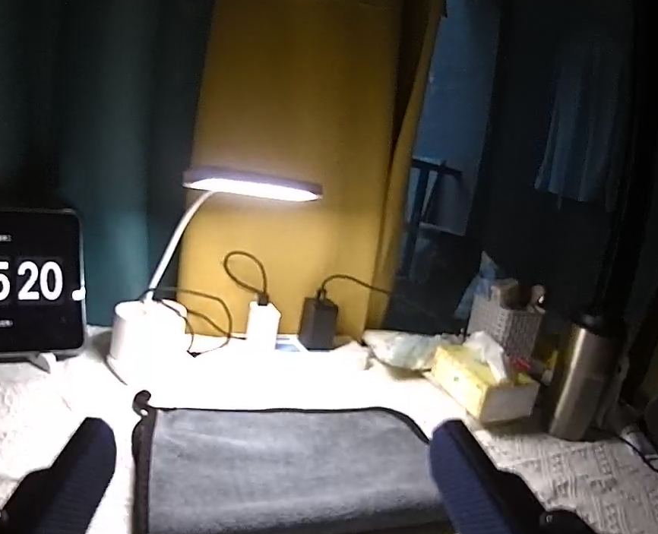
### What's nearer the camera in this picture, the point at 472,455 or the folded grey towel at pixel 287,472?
For the point at 472,455 versus the folded grey towel at pixel 287,472, closer to the camera is the point at 472,455.

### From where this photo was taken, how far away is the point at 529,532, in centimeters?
Seen from the camera, the point at 529,532 lies at a depth of 7.0 centimeters.

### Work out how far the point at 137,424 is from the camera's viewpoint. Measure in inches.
The camera is separated from the point at 137,424 by 16.0 inches.

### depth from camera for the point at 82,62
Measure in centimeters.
From where the picture was taken, the point at 82,62 is about 47.8 centimeters away.

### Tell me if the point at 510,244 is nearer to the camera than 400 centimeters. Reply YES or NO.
YES

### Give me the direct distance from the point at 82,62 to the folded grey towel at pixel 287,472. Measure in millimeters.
Between the point at 82,62 and the folded grey towel at pixel 287,472, the distance is 522 millimeters.

